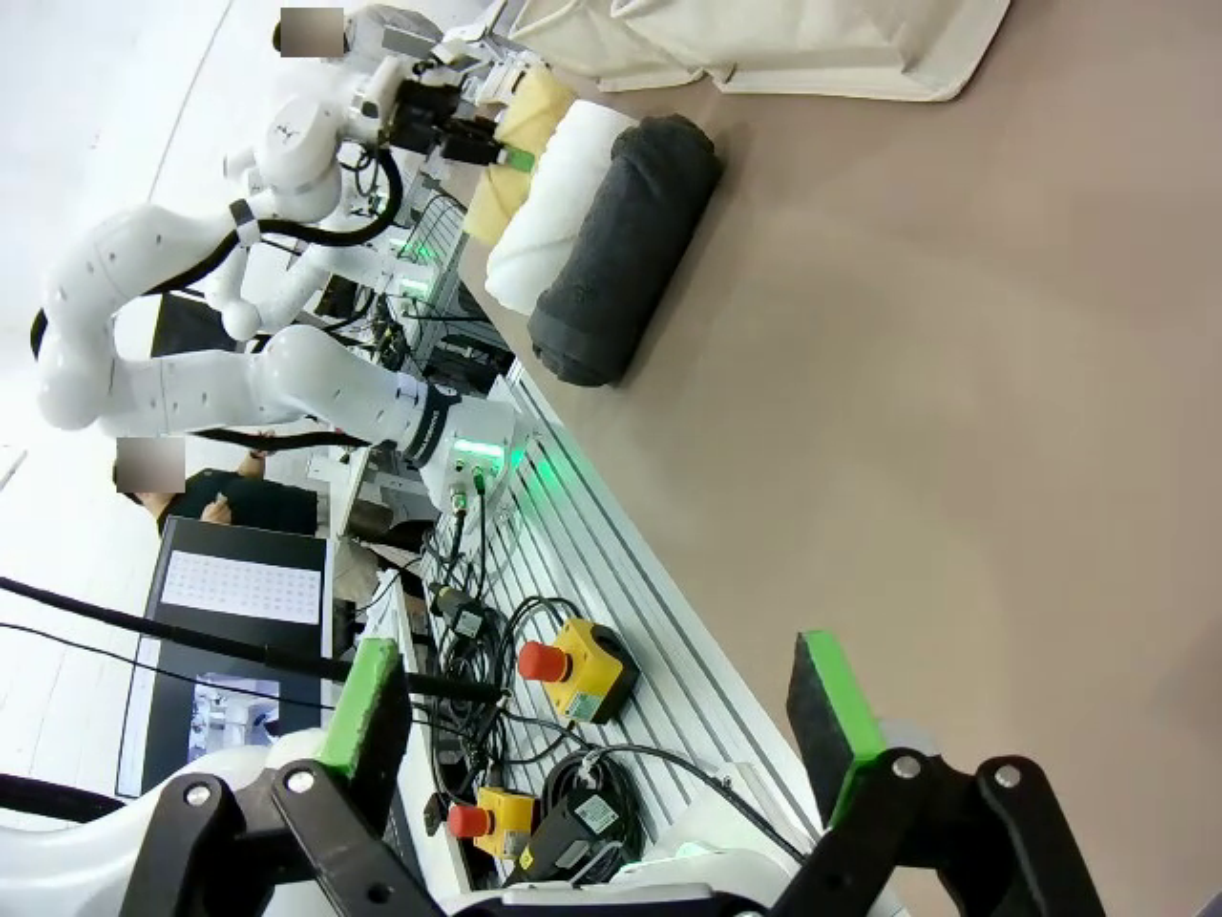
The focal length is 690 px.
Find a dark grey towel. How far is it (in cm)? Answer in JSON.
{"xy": [592, 316], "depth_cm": 48.3}
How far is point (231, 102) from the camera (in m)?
3.618
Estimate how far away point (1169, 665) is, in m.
0.170
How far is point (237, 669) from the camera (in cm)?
106.9
